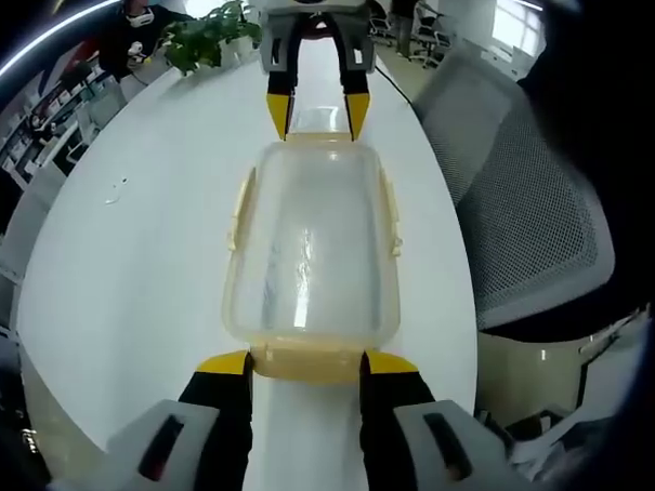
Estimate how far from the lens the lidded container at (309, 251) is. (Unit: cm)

approx. 18.3 centimetres

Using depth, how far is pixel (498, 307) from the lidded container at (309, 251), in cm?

approx. 21.1 centimetres

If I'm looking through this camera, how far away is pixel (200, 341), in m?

approx. 0.196 metres

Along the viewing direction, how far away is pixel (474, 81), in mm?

approx. 244 millimetres

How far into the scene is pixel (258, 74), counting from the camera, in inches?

approx. 20.1 inches

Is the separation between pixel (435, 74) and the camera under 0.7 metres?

yep

